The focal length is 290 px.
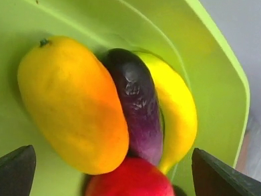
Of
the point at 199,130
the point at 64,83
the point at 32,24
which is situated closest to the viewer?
the point at 64,83

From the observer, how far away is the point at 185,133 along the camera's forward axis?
296 millimetres

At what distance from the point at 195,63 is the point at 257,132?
504mm

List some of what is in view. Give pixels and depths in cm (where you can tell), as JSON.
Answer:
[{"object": "tray", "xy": [216, 58]}, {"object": "banana", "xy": [179, 115], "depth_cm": 28.2}, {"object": "eggplant", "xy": [137, 101], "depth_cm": 22.0}, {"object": "orange fruit", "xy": [69, 97], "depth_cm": 16.3}]

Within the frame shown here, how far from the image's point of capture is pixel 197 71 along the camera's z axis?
0.268m

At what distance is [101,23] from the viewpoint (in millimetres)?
222

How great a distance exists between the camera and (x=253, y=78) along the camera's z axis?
1.461 feet

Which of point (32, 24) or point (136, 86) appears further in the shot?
point (136, 86)

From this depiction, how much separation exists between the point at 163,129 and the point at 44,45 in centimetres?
15.6

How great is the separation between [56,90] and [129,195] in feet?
0.364

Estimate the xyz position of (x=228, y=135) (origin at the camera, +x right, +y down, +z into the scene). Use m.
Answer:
(0.106, 0.041, 0.311)

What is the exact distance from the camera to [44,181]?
215 millimetres

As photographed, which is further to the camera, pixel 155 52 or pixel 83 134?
pixel 155 52

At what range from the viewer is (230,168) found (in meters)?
0.109

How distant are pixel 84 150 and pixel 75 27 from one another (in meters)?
0.091

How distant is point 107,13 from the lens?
0.693ft

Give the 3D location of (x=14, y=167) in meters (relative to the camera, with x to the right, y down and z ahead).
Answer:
(-0.048, 0.029, 0.118)

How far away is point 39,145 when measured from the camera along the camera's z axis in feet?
0.675
